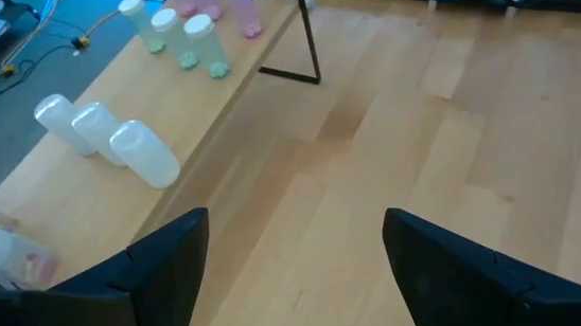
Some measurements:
Query: Would you need to slide right to line up with the white ribbed cap at (131, 5)? Answer yes or no.
Result: no
Query: From the tips of the fingers, how far forward along the approach axis is the white ribbed cap at (131, 5) in m? Roughly is fine.
Result: approx. 0.31 m
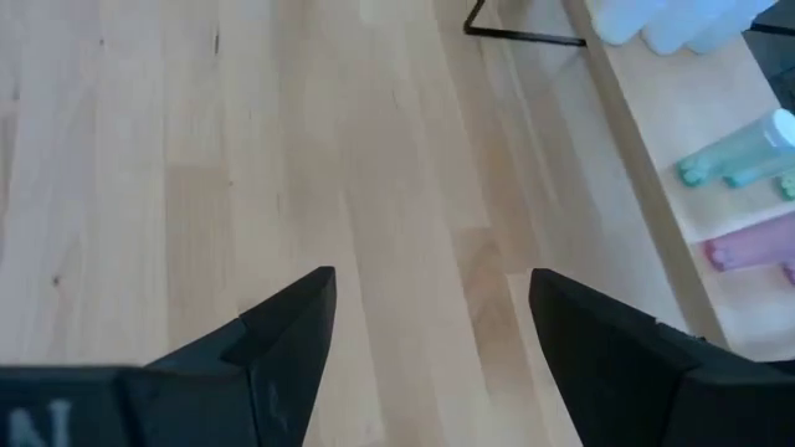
Query: Would you need to slide right to line up with the white bottle at (672, 29)? Answer yes or no.
Result: yes
Query: From the tips of the fingers, how far forward along the approach axis is the white bottle at (672, 29) in m? Roughly is fine.
Result: approx. 0.25 m
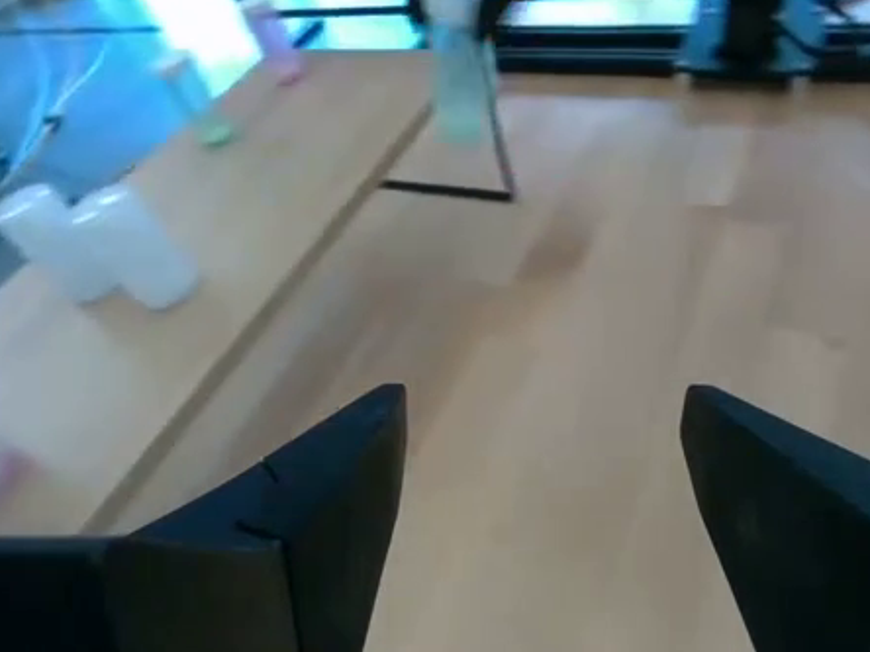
Query: Would you need to slide right to line up with the white bottle at (151, 267)? Answer yes or no.
Result: no
Query: From the tips of the fingers, how far forward along the approach axis is the white bottle at (151, 267) in m? Roughly is fine.
Result: approx. 0.21 m
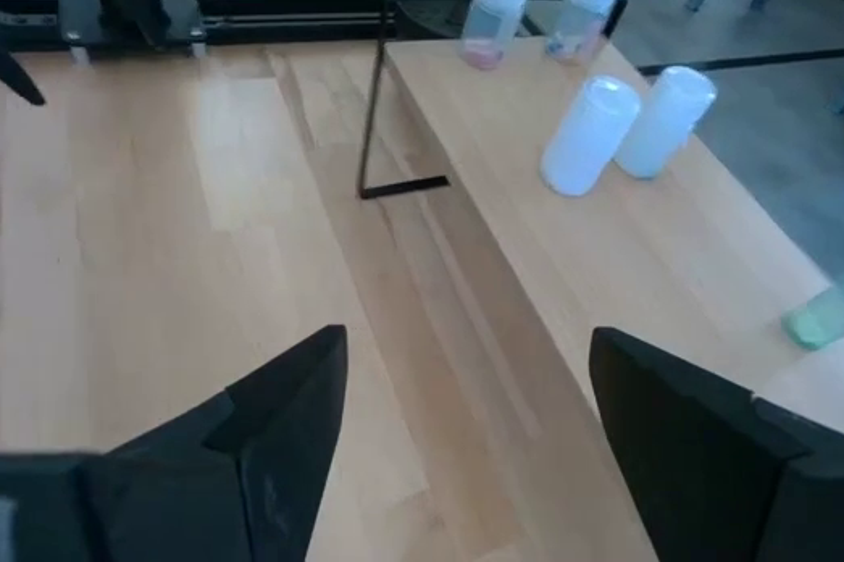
Query: Would you need to slide right to line up with the white-capped bottle at (683, 94)? Answer yes or no.
Result: yes
Query: From the tips of the fingers, how far forward along the approach axis is the white-capped bottle at (683, 94) in m? Roughly is fine.
Result: approx. 0.21 m
